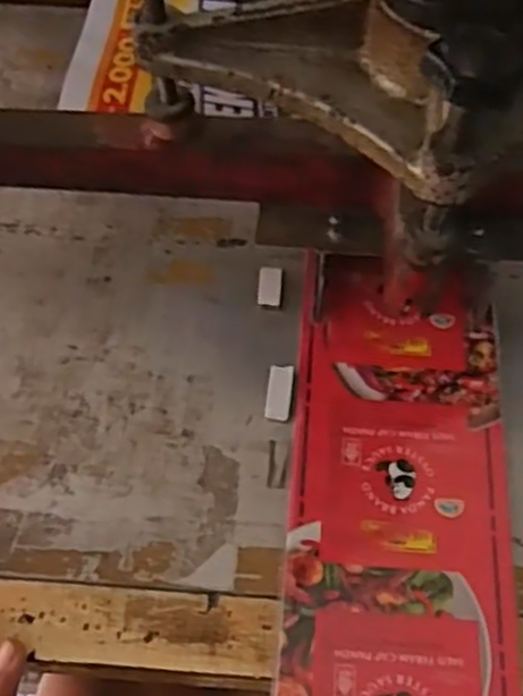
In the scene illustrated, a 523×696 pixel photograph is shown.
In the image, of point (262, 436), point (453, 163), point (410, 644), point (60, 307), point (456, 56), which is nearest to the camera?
point (456, 56)

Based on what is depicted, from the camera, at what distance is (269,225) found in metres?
0.418

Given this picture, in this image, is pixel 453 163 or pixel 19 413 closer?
pixel 453 163

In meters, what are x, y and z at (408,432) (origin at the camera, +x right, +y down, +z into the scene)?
(0.074, 0.043, 0.396)

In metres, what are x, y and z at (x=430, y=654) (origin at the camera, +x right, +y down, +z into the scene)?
(0.074, 0.134, 0.339)

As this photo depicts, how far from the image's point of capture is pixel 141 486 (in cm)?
38.6

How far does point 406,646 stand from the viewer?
341 mm

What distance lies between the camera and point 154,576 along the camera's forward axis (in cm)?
36.3

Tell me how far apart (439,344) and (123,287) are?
17.7 cm

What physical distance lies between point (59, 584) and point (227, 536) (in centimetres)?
8.0

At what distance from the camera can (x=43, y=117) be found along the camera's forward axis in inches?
15.29

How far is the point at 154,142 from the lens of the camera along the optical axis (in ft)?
1.275

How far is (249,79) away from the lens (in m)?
0.338

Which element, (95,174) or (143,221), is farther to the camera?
(143,221)

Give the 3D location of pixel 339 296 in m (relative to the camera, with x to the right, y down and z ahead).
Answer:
(0.043, -0.028, 0.438)

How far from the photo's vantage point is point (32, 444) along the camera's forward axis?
397 mm

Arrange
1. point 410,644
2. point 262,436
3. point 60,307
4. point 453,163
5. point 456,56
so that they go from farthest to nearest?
point 60,307 → point 262,436 → point 410,644 → point 453,163 → point 456,56

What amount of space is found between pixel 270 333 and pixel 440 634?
17.5cm

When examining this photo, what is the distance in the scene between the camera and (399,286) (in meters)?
0.361

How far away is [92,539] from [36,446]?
58 mm

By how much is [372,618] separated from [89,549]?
0.134m

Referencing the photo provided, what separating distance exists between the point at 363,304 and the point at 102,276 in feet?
0.482

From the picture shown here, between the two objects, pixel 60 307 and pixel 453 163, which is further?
pixel 60 307
